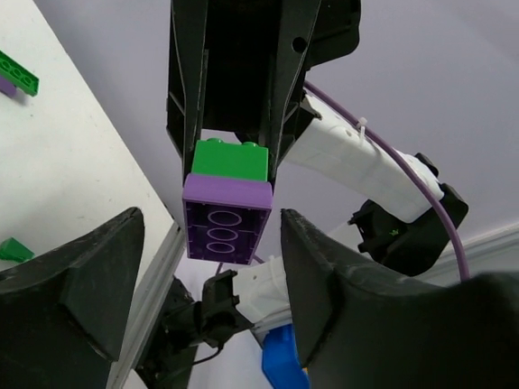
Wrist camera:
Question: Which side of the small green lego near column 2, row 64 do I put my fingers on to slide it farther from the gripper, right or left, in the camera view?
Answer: right

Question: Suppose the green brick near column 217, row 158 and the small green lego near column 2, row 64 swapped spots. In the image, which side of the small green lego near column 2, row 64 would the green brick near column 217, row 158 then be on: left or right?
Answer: left

